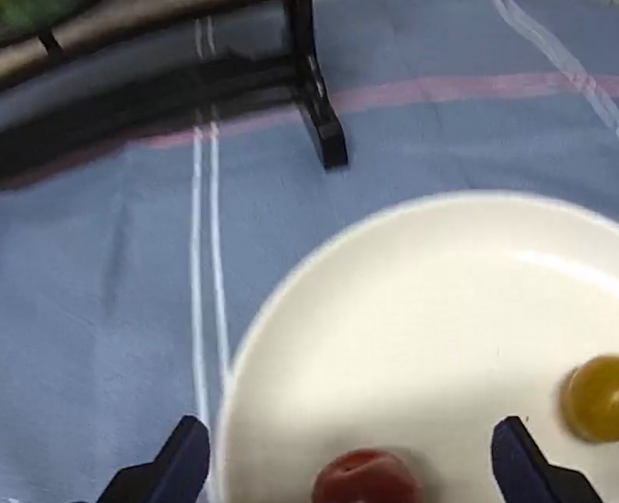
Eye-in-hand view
Operator: Compute the depth of the white plate at (x=473, y=263) in camera coordinates.
Robot: 23.5 cm
Operator: In this image, which is closer: the yellow-green fruit at (x=606, y=396) or point (x=26, y=169)?
Robot: the yellow-green fruit at (x=606, y=396)
Operator: Say the depth of the dark red plum at (x=366, y=501).
Robot: 14.5 cm
Operator: Work out how far point (x=56, y=259) is from the camera's viewpoint.
Robot: 28.7 cm
